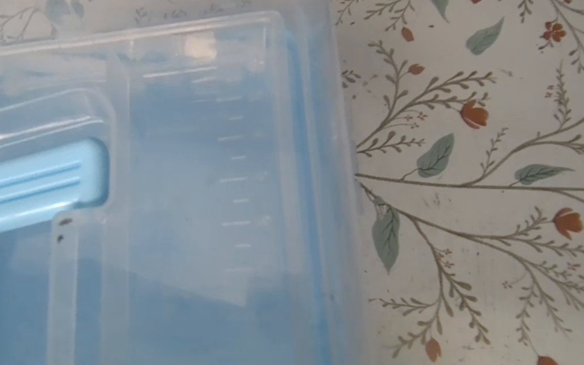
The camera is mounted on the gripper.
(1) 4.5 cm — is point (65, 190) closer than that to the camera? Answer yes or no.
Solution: no
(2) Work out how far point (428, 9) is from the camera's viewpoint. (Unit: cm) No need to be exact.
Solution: about 28 cm
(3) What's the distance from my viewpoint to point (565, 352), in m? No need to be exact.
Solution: about 0.22 m
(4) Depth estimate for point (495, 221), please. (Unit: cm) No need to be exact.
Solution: about 24 cm
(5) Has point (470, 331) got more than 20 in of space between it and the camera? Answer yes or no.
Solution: no
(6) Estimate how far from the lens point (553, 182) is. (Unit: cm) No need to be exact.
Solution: about 25 cm
